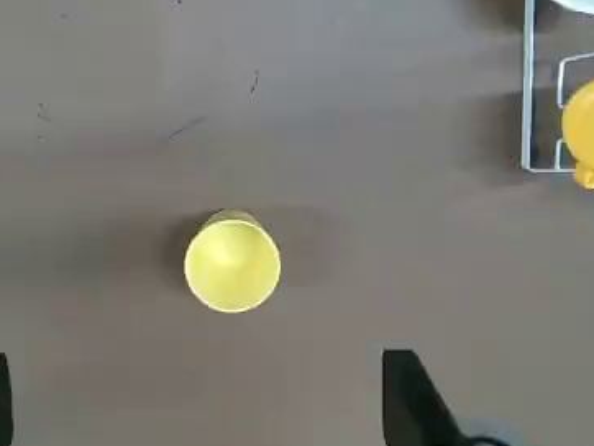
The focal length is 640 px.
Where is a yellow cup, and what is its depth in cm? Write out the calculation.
Position in the image: (233, 261)
Endpoints: (196, 229), (266, 299)
Apparent size = sqrt((266 - 196)^2 + (299 - 229)^2) = 99 px
True size: about 8.0 cm
Distance = focal length * true size / apparent size = 640 * 8.0 / 99 = 51.7 cm
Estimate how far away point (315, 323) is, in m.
0.60
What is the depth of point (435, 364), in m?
0.60
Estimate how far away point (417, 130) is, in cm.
57.6
